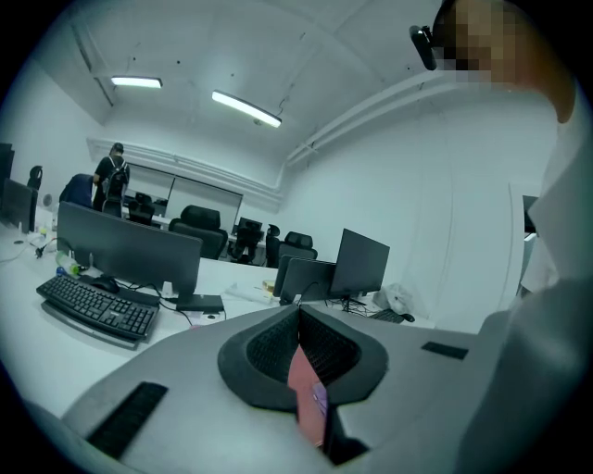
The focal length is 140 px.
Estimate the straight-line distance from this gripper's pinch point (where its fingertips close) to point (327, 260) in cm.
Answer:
187.2

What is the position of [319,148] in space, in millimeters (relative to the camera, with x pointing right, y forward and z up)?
(477, 2834, 2006)

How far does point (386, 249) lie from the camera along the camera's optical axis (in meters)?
0.978

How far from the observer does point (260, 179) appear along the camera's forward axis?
3.305 m

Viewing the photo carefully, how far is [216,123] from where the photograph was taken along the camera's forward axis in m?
2.537

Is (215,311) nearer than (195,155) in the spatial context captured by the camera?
Yes

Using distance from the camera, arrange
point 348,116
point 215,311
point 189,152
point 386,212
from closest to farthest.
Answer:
point 215,311, point 386,212, point 348,116, point 189,152

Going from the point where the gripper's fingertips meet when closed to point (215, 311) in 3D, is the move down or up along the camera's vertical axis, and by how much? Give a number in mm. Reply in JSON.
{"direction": "down", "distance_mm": 237}

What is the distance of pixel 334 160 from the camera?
7.457 ft

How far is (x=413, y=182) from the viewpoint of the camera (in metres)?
1.098

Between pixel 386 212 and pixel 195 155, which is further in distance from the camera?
pixel 195 155

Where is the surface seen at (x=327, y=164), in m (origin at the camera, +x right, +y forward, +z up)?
(0.554, 2.430, 1.374)

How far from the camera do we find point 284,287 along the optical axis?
2.248 feet

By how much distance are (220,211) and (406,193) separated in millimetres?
3670

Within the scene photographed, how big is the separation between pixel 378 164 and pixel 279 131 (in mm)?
2408

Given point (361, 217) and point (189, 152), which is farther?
point (189, 152)

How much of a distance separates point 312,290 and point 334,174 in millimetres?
2051

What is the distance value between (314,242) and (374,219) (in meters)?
1.040

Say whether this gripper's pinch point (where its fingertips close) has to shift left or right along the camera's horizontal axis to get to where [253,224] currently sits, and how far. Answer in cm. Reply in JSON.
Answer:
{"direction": "left", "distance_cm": 87.8}

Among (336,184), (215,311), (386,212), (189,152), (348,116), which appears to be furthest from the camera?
(189,152)

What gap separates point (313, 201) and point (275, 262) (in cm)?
136.4

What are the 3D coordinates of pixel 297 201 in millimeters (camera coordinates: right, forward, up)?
(-3, 3031, 793)

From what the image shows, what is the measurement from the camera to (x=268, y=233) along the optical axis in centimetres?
216.9

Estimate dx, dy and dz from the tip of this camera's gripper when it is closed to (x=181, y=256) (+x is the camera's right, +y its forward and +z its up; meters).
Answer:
(-0.462, 0.339, -0.024)

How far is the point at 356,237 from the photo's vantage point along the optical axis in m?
0.748

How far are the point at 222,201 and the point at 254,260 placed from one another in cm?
170.4

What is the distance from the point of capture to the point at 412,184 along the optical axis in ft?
3.623
